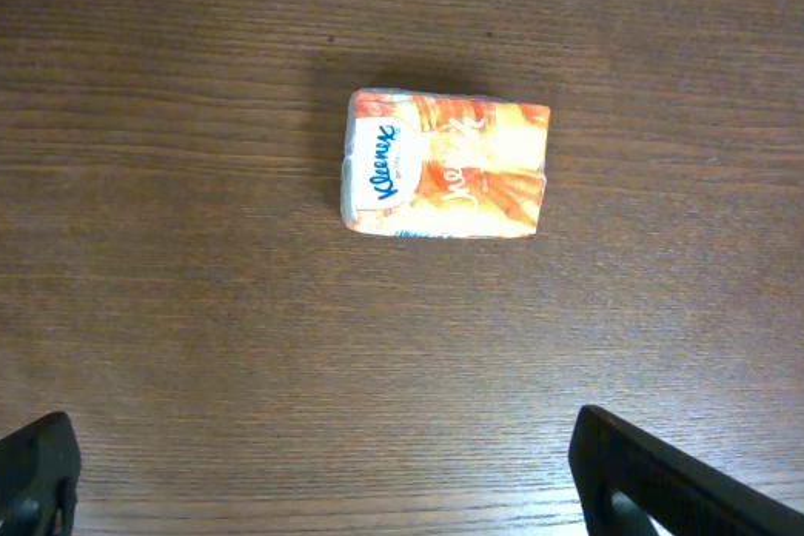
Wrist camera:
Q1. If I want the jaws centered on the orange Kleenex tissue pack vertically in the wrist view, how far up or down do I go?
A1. 2.3 centimeters up

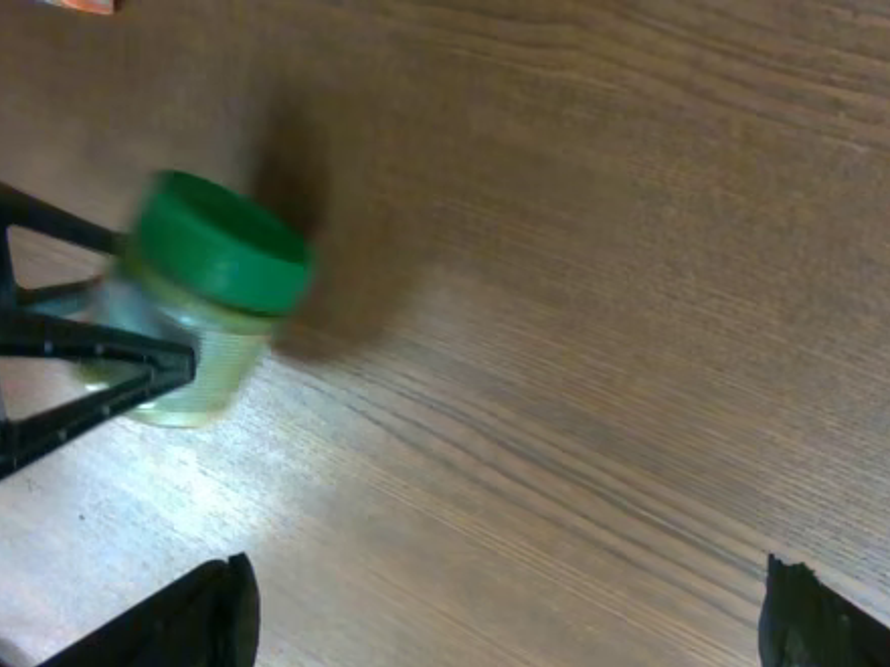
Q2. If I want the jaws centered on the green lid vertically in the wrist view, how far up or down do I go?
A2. 1.5 centimeters up

